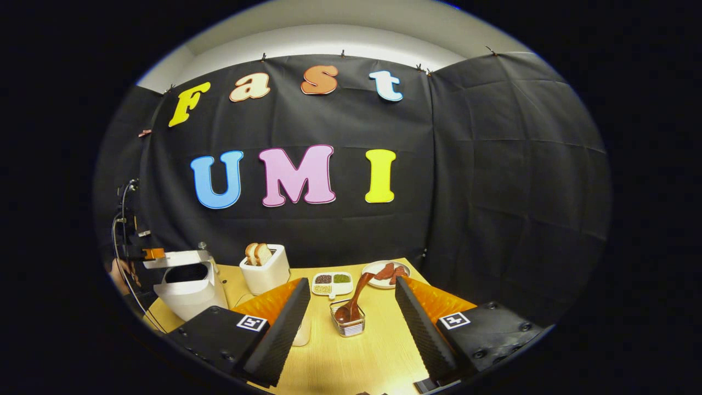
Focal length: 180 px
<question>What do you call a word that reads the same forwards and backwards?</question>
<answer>It's called a palindrome.</answer>
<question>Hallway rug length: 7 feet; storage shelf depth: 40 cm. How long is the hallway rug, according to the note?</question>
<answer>The hallway rug is 7 feet long.</answer>
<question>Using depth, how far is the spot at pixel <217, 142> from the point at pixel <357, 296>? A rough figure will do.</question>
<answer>~97 cm</answer>
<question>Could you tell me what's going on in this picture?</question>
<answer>A two-fingered gripper is held over a light wooden table set with a toaster, a divided dish, a plate and a small container, in front of a black curtain decorated with colourful letters.</answer>
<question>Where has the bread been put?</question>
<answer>The bread is sticking out of the top of the white toaster.</answer>
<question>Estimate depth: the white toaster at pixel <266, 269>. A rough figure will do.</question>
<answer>~50 cm</answer>
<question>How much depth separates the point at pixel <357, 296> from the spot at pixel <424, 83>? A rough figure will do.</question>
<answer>~48 cm</answer>
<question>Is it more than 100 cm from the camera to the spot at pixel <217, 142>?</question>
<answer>No</answer>
